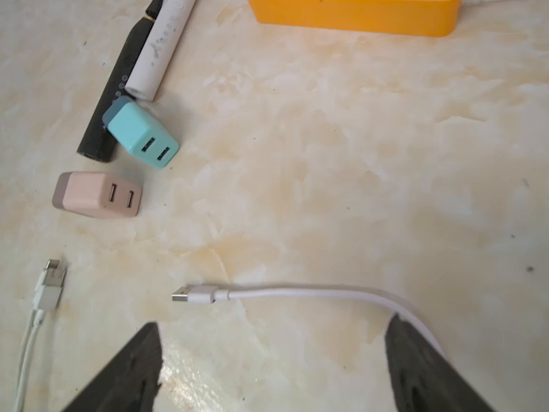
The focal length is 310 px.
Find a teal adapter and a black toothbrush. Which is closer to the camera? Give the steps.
Teal adapter: pixel (141, 134), depth ≈ 22.4 cm
Black toothbrush: pixel (124, 63), depth ≈ 28.5 cm
Compare the depths: 22.4 < 28.5
Closer: teal adapter
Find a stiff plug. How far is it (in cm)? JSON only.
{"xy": [193, 293], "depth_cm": 21.0}
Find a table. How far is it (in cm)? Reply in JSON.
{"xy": [466, 190], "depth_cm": 18.0}
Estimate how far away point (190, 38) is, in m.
0.293
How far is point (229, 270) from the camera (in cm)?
21.1
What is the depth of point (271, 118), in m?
0.237
